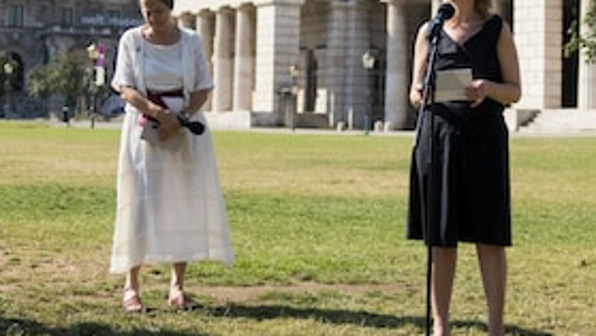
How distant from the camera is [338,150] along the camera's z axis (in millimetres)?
35954

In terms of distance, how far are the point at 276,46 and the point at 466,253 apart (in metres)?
59.4

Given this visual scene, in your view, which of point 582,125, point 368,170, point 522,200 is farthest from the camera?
point 582,125

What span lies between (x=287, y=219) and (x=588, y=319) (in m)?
7.46

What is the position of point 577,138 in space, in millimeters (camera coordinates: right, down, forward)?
(9153, -965, 41580)

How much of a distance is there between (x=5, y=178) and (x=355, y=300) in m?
14.7

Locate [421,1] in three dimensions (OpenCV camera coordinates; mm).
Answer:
(6625, -8928, 68395)

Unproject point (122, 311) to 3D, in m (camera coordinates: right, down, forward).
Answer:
(-1.21, 0.99, 9.13)

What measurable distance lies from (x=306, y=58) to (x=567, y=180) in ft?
184

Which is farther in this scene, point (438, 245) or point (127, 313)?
point (127, 313)

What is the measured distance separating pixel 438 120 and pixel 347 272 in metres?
3.77

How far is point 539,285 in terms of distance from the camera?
1024 cm

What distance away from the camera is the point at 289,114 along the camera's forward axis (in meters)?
70.1

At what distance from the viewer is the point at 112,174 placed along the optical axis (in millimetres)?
25051

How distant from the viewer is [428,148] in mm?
7490

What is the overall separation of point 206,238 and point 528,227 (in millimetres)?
6080

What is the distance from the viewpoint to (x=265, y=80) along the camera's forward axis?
240 feet

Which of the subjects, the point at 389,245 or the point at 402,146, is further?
the point at 402,146

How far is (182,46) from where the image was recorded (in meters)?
9.73

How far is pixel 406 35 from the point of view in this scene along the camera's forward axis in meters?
70.2

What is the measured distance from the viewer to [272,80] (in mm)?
72583

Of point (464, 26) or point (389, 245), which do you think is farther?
point (389, 245)

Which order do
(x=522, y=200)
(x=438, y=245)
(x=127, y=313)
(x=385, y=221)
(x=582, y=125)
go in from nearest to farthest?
(x=438, y=245)
(x=127, y=313)
(x=385, y=221)
(x=522, y=200)
(x=582, y=125)
